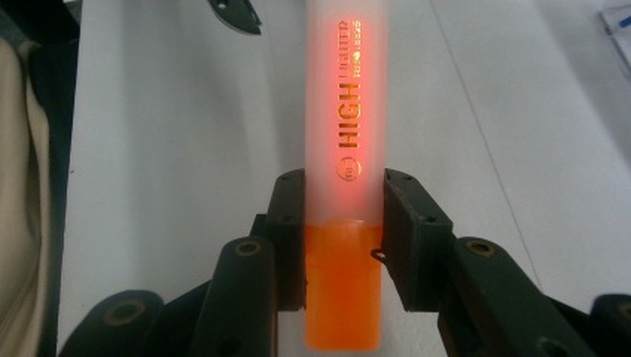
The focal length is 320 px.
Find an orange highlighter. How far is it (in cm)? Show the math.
Location: (347, 23)
Edge pixels: (308, 174), (383, 175)
Size in the image = √((383 − 308)² + (175 − 174)²) = 75 px
Physical size ≈ 2.0 cm
Depth = focal length × physical size / size in the image = 320 × 2.0 / 75 = 8.5 cm
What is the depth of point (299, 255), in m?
0.07
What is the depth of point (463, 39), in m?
0.17
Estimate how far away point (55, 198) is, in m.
0.22
